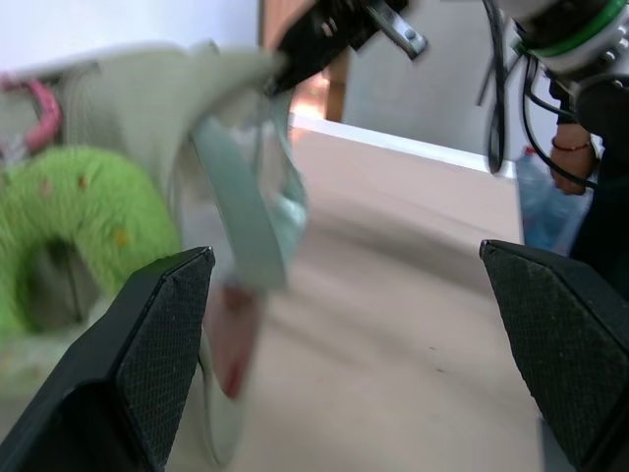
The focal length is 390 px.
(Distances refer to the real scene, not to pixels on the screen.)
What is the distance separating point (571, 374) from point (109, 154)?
11.8cm

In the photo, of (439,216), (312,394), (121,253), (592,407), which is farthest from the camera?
(439,216)

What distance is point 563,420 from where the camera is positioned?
0.069 meters

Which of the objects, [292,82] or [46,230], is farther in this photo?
[292,82]

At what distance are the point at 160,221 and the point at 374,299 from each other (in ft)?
0.818

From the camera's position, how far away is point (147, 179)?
0.355 ft

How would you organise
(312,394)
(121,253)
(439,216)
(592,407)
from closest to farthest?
(592,407)
(121,253)
(312,394)
(439,216)

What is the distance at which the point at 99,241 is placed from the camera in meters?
0.095

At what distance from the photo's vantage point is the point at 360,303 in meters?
0.320

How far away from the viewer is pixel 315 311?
0.308 meters

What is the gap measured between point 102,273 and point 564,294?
10.1 cm

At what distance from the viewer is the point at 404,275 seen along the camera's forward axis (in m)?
0.357

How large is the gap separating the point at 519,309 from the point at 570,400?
2.2 centimetres

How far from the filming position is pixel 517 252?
8.9cm

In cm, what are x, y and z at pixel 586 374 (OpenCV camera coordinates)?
(4.5, 2.3, 6.4)

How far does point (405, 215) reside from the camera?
0.462 m

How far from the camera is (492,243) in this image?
3.99 inches

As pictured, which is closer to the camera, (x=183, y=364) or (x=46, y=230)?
(x=183, y=364)

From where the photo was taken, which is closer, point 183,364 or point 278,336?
point 183,364

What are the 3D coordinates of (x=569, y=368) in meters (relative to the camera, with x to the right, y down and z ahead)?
(0.045, 0.023, 0.068)

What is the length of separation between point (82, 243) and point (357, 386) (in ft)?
0.660

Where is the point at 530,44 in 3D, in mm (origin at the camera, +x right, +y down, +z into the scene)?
(154, -137, 274)

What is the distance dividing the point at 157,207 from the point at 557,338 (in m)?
0.097
